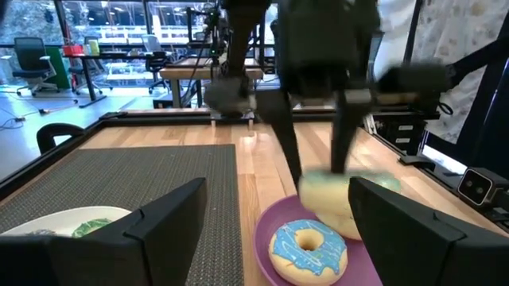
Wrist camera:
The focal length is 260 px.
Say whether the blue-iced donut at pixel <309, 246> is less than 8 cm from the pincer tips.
no
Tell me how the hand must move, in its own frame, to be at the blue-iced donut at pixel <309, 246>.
4.8 cm to the right, 14.6 cm down, 13.3 cm forward
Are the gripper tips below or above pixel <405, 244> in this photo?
above
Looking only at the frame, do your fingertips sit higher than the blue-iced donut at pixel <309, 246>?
yes
